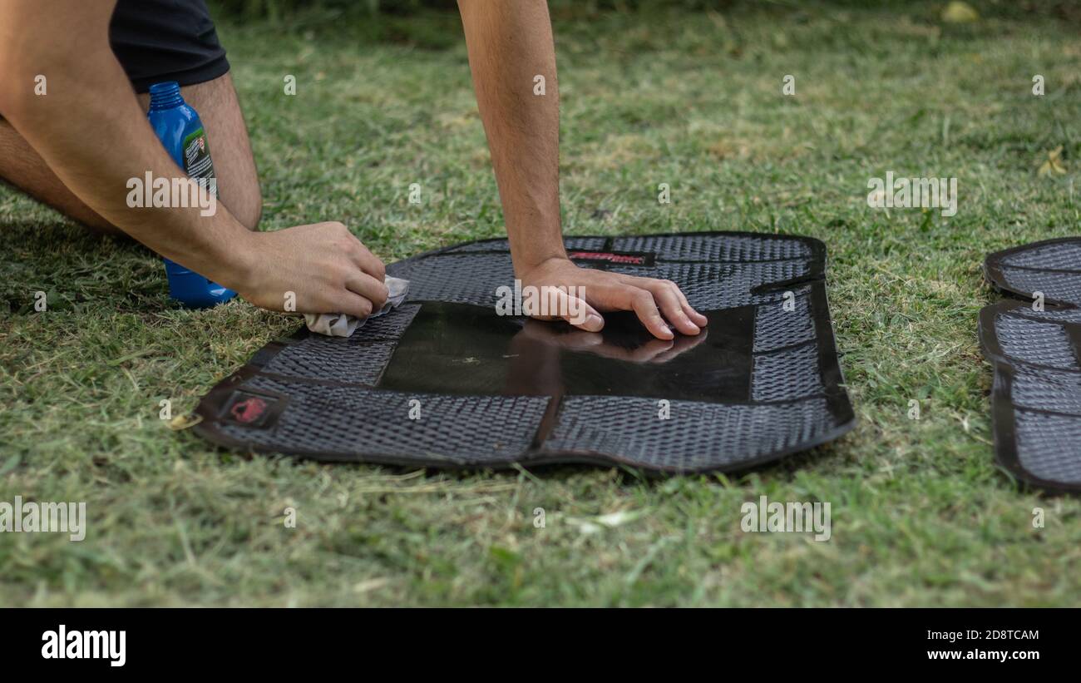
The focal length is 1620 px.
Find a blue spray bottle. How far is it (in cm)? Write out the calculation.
Location: (199, 170)
Endpoints: (173, 81), (201, 306)
Size in the image = sqrt((201 - 173)^2 + (306 - 81)^2) = 227 px
Actual size ≈ 22.3 cm
Depth = focal length * actual size / size in the image = 1620 * 22.3 / 227 = 159.1 cm
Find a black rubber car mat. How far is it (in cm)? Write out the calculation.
Location: (562, 368)
Endpoints: (200, 405), (832, 340)
Size in the image = sqrt((832 - 200)^2 + (405 - 340)^2) = 635 px
Actual size ≈ 55.0 cm
Depth = focal length * actual size / size in the image = 1620 * 55.0 / 635 = 140.3 cm
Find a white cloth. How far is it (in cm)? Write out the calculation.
Location: (352, 321)
Endpoints: (313, 331), (407, 289)
Size in the image = sqrt((407 - 313)^2 + (331 - 289)^2) = 103 px
Actual size ≈ 9.5 cm
Depth = focal length * actual size / size in the image = 1620 * 9.5 / 103 = 149.4 cm
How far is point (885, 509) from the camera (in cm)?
123.1
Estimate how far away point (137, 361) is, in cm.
146.3
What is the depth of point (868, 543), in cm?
119.5
